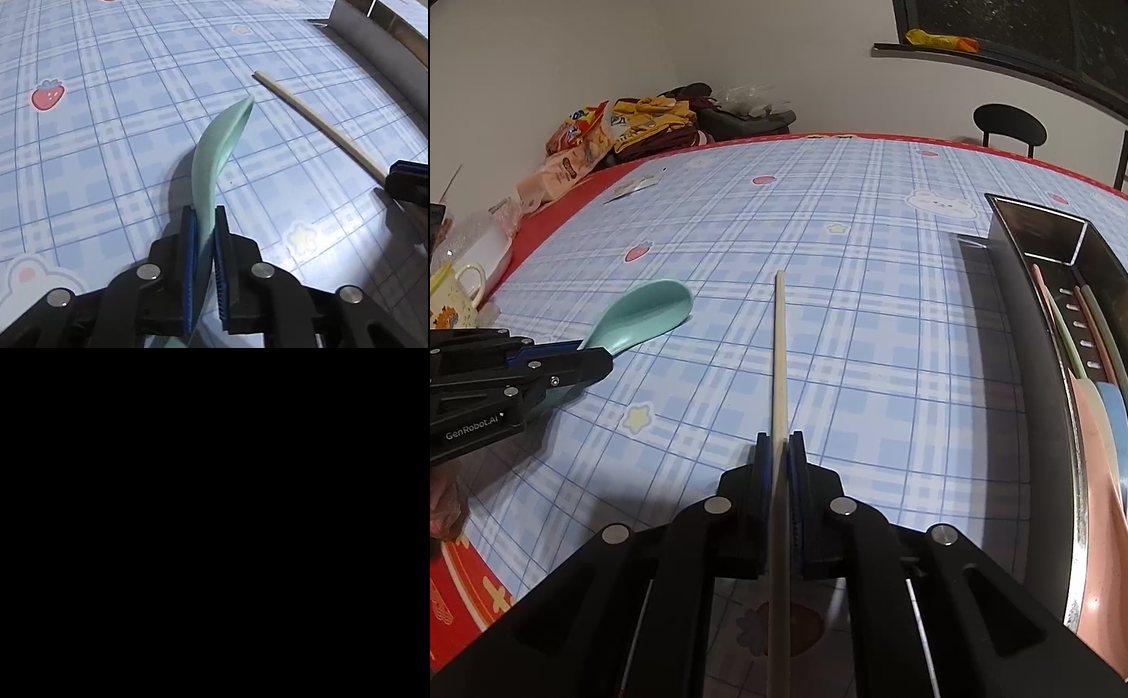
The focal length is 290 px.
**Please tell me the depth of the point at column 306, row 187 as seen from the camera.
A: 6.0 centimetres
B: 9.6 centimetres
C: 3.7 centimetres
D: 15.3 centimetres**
D

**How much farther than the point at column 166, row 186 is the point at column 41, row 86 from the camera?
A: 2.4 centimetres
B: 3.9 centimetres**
A

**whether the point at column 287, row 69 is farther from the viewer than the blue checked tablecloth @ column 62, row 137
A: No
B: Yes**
B

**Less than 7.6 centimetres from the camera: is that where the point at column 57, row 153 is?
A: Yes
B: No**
B

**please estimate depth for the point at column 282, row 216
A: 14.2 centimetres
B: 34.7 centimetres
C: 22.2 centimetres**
A

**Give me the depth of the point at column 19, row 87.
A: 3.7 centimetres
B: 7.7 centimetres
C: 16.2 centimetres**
C

